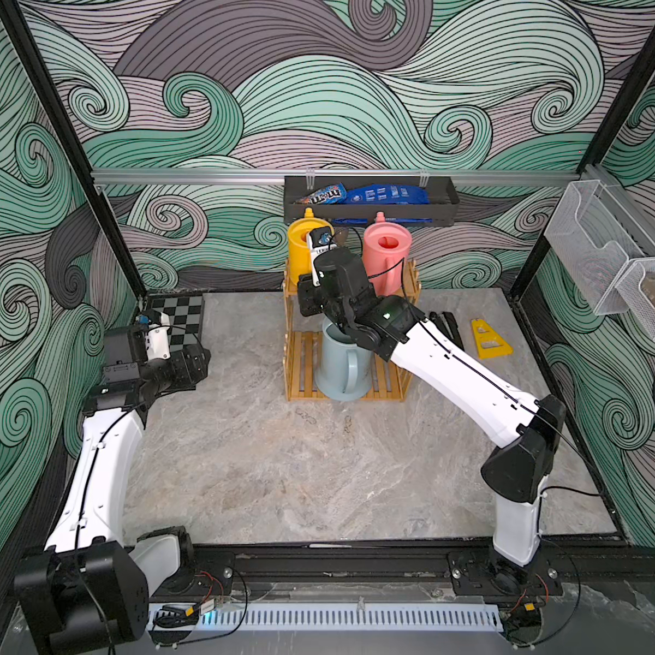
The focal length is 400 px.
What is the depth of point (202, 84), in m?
0.832
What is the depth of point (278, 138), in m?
0.928
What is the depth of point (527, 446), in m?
0.445
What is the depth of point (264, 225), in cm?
111.0
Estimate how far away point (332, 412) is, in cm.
97.0
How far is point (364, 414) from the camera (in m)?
0.969
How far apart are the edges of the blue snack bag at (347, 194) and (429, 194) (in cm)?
19.9
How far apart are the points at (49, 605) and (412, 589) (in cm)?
60.1
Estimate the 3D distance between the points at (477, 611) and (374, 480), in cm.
28.2
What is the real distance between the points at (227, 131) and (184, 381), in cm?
57.7
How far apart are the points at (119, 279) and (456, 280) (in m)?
1.031
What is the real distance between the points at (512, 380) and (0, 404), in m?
1.132
